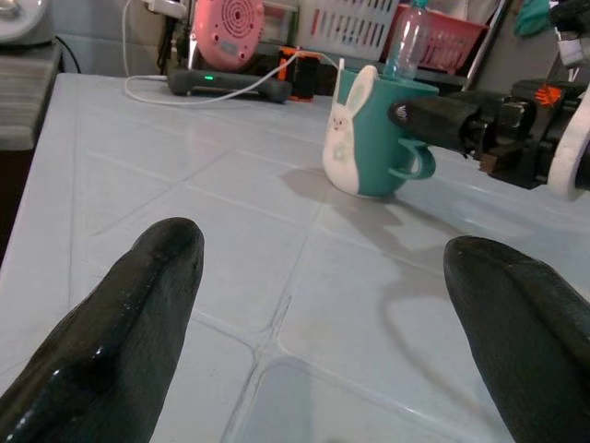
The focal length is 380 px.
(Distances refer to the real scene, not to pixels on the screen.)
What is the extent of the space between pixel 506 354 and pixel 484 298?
1.2 centimetres

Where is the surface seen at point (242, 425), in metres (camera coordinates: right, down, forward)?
(-0.019, 0.071, 0.128)

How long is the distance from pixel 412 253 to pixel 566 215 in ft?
0.818

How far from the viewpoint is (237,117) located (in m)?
0.514

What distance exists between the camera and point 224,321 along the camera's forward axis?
17.0 centimetres

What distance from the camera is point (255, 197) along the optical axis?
11.57 inches

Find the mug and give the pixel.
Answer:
[373, 138]

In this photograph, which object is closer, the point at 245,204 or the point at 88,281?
the point at 88,281

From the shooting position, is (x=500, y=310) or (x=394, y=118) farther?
(x=394, y=118)

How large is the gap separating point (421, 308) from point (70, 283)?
0.177 meters

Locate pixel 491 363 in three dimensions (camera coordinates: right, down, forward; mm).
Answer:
(41, 30, 78)

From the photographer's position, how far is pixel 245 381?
5.66 inches

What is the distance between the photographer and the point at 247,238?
0.778ft

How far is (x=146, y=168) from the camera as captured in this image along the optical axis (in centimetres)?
30.9

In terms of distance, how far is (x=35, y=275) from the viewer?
177mm

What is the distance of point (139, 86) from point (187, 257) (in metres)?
0.605

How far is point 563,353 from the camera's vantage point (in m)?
0.060

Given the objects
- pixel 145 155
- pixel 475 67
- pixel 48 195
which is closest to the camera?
pixel 48 195
